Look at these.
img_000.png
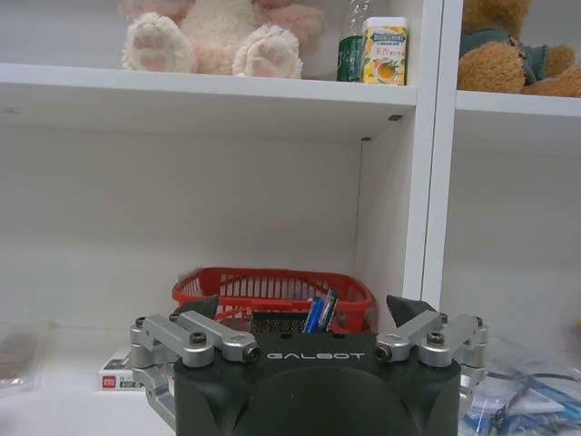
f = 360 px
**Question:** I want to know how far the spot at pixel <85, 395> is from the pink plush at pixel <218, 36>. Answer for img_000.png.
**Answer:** Around 0.439 m

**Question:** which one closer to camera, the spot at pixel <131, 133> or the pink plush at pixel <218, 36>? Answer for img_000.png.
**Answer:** The pink plush at pixel <218, 36>

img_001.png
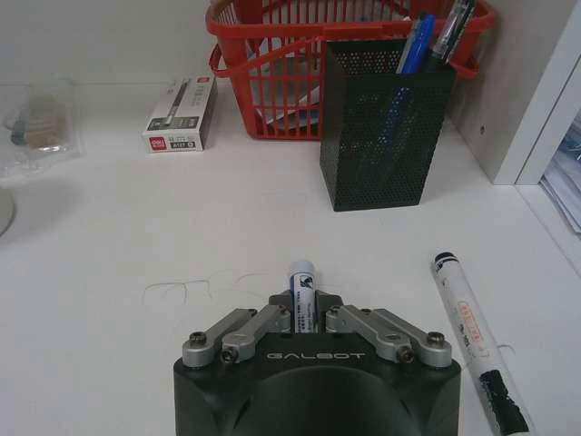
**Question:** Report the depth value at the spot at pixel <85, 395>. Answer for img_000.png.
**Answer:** Around 0.395 m

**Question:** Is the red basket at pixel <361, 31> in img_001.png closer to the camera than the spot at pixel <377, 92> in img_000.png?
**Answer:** Yes

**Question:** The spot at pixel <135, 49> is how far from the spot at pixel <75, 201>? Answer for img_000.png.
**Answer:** Around 0.329 m

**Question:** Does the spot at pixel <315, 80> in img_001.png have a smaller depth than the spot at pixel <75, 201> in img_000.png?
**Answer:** Yes

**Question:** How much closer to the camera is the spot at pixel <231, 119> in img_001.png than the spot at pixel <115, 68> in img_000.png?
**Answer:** 0.151 m

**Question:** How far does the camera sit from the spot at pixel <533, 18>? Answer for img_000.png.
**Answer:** Around 0.560 m

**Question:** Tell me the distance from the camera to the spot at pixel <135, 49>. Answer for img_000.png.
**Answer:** Around 0.345 m

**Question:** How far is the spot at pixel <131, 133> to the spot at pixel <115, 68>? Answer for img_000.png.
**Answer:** Around 0.105 m

